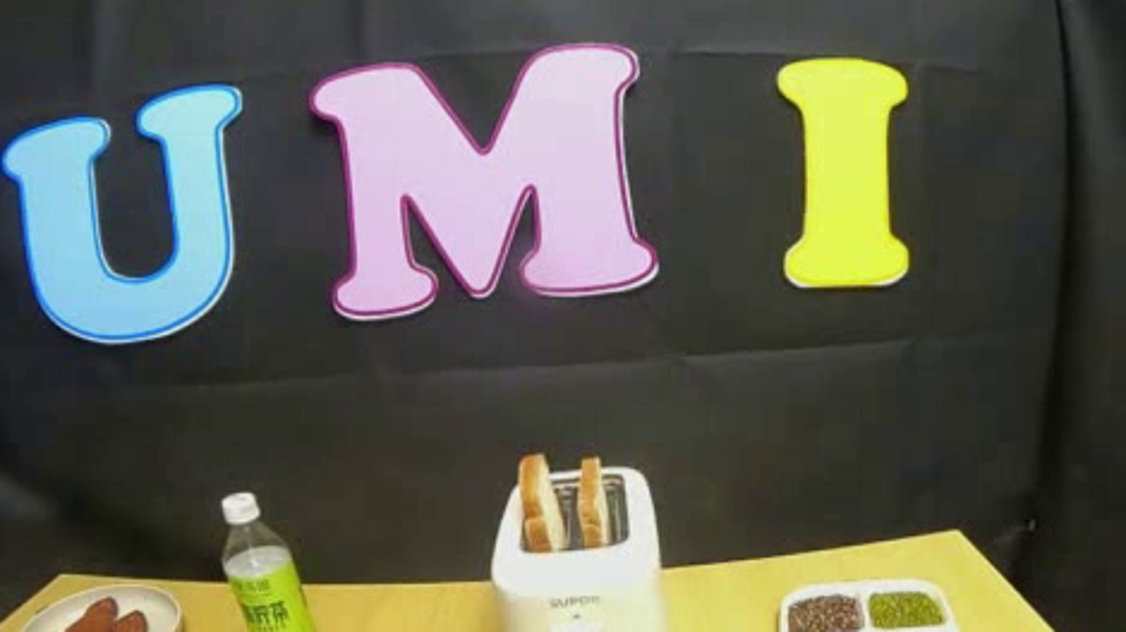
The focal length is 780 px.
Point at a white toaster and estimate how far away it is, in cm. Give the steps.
Position in the image: (578, 594)
Endpoints: (500, 608), (660, 589)
Apparent size = √((660 − 500)² + (608 − 589)²) = 161 px
Actual size ≈ 11.3 cm
Distance from the camera = focal length × actual size ÷ apparent size = 780 × 11.3 ÷ 161 = 54.7 cm
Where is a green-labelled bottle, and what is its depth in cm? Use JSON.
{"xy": [259, 566], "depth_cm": 58.3}
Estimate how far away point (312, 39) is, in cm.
72.6
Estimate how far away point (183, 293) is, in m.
0.767
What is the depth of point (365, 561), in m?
0.871
